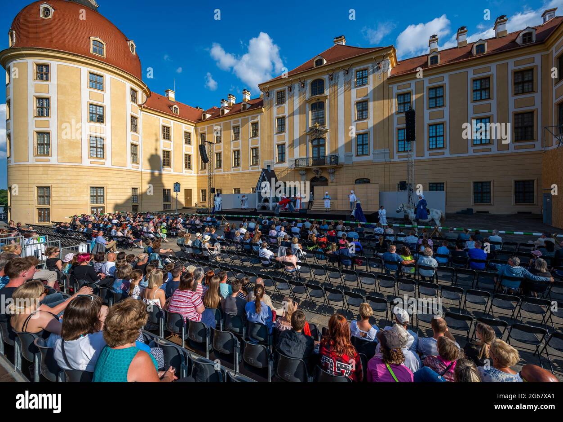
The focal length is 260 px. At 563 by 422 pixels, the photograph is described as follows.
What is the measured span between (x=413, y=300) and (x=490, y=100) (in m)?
24.5

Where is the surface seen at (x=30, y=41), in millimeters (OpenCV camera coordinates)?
(-22874, -15511, 23692)

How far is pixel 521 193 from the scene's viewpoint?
20.5 meters

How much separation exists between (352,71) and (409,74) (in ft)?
18.6

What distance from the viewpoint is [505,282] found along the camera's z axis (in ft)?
18.9

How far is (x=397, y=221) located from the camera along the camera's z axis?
1879 centimetres

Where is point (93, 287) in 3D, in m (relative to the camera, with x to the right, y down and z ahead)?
(-4.05, 1.65, 5.58)

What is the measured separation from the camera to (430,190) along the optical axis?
24104 millimetres

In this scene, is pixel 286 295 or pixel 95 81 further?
pixel 95 81

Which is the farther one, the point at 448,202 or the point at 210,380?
the point at 448,202

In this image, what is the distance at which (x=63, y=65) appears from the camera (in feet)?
78.6

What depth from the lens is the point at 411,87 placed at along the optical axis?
24.4 meters

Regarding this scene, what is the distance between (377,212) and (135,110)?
28982mm

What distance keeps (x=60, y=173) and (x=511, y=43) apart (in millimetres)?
41544

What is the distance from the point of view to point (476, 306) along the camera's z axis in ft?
19.9

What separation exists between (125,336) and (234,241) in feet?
25.6

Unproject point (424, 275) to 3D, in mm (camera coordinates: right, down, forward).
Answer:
(3648, 1648, 6443)

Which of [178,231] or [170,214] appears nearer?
[178,231]

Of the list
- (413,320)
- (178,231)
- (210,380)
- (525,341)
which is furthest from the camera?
(178,231)

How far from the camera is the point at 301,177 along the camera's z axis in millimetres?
29512

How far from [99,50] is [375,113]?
28968 millimetres

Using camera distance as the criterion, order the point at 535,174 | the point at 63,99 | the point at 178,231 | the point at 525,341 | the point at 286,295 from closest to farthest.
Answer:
1. the point at 525,341
2. the point at 286,295
3. the point at 178,231
4. the point at 535,174
5. the point at 63,99

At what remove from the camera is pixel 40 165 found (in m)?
23.5
